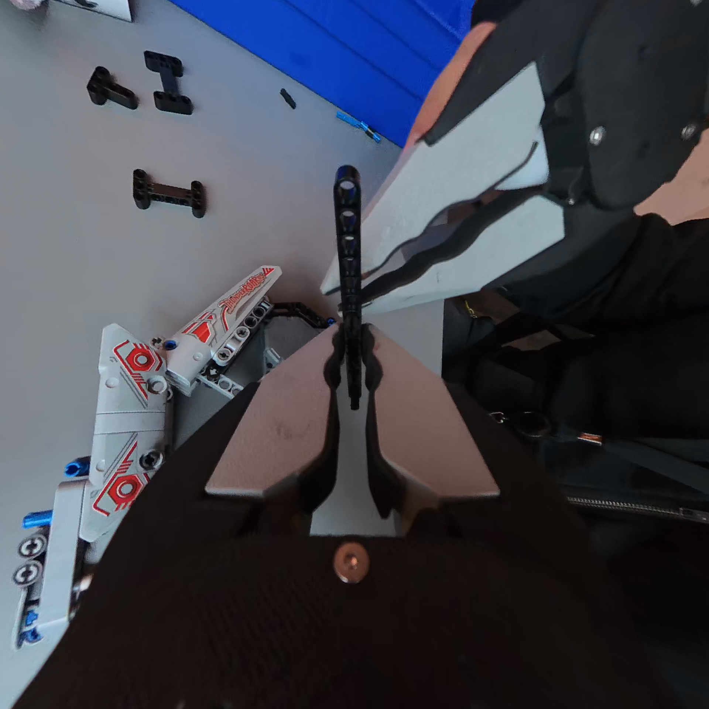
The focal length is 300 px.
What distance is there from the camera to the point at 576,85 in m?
0.100

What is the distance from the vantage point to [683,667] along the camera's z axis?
0.194 meters

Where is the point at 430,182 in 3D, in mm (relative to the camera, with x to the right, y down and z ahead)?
(27, -62, 107)

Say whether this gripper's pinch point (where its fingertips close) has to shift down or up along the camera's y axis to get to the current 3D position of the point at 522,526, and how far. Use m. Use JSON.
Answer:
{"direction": "down", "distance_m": 0.049}

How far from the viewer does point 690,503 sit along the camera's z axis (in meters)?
0.221

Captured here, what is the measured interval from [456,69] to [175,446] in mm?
225

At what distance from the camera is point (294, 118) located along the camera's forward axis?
0.263m

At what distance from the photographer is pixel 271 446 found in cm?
7.4

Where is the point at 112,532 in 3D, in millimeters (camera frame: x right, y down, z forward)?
(-96, 70, 117)

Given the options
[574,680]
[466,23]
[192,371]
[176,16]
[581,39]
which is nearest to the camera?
[574,680]

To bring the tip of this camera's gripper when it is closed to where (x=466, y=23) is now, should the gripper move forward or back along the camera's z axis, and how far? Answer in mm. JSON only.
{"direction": "forward", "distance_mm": 171}

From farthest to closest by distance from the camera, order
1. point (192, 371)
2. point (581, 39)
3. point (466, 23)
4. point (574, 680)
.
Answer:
1. point (466, 23)
2. point (192, 371)
3. point (581, 39)
4. point (574, 680)

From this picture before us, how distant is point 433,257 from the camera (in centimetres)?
12.4

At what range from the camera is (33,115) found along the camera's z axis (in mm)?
178

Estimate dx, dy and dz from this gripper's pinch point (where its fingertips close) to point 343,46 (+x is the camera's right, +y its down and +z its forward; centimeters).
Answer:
(-0.8, -23.0, 8.4)

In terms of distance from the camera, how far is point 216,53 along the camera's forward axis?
0.792ft

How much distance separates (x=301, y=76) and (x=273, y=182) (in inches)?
4.47

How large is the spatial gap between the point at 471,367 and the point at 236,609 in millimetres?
357

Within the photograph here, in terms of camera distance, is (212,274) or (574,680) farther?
(212,274)

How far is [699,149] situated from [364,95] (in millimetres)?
2898

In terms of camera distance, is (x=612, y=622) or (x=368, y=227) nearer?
(x=612, y=622)

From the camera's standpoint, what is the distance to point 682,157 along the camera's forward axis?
118 millimetres

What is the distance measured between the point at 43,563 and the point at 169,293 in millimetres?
142

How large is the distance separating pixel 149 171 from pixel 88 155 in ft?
0.105

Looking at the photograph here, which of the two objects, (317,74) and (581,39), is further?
(317,74)

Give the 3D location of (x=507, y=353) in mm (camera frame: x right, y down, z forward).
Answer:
(202, -2, 393)

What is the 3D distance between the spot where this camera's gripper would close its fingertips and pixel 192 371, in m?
0.083
